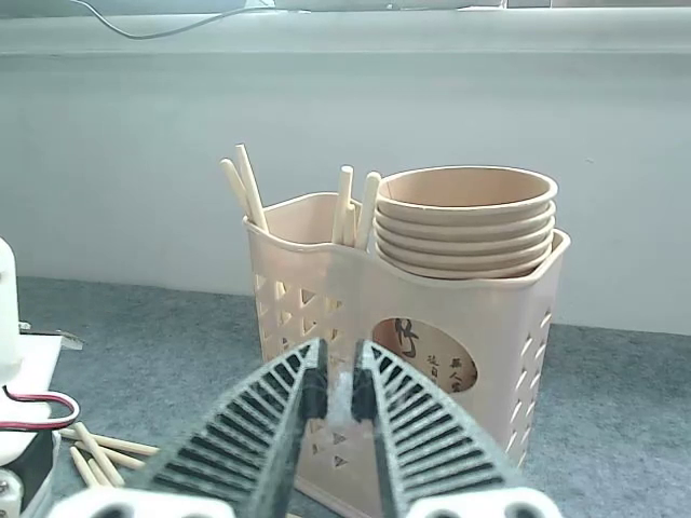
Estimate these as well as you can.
Between the spot at 321,217 and the spot at 564,346, which is at greater depth?
Answer: the spot at 564,346
From where this photo was taken, how far away is the spot at 353,19? (in centimetres)
Answer: 39.3 centimeters
What distance separates the spot at 14,187 from the camera? (in centimetres)
Answer: 55.5 centimeters
If I'm looking through this camera, how far away is the spot at 198,52? (in centimetres)
Answer: 43.9 centimeters
What is the distance between the camera and the spot at 319,164? (in centimetres)
Answer: 46.9 centimeters
Tell me the distance from the viewpoint to the spot at 263,21. (in centimetres)
Answer: 41.1 centimeters
Based on this photo, what's the distance between the spot at 14,187 and the spot at 321,217? (in centimetres)
Answer: 45.7 centimeters
